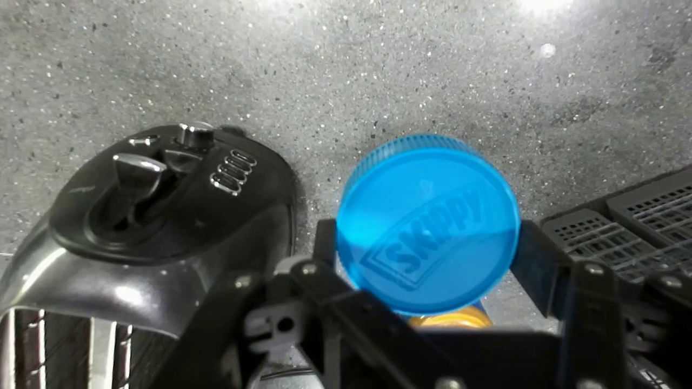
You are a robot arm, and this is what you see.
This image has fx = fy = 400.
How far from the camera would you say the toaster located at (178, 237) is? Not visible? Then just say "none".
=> Around 21.0 centimetres.
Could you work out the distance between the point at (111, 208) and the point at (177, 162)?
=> I'd say 6.1 centimetres.
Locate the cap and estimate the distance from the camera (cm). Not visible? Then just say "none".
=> (427, 230), 15.5 centimetres
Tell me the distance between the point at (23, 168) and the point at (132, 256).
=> Straight line: 24.9 centimetres.
